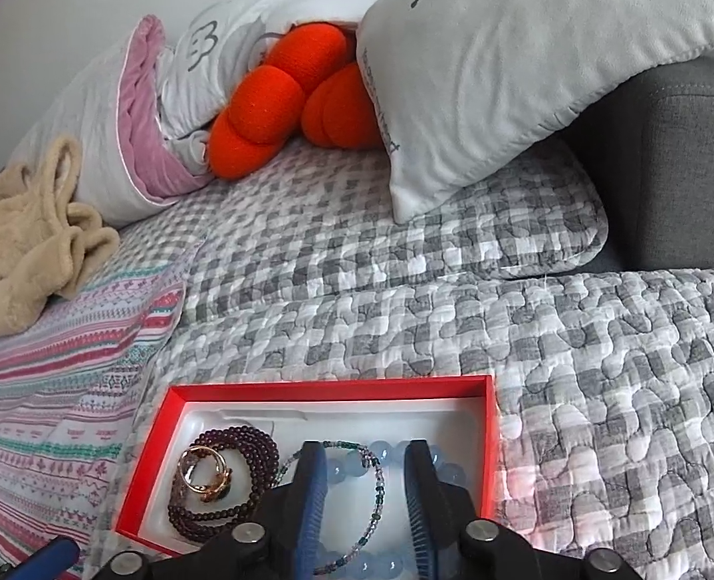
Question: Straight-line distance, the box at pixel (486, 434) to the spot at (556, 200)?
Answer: 27.6 centimetres.

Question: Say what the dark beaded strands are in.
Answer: The dark beaded strands are in the open box with the red rim.

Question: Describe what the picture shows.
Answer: A gripper is held over a red-rimmed box of beaded bracelets on a grey and white quilted surface, with pillows, a puffy orange-red object and a fuzzy tan cloth behind it.

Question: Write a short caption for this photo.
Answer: A gripper reaches over an open box of beaded jewelry on a checked quilted cover.

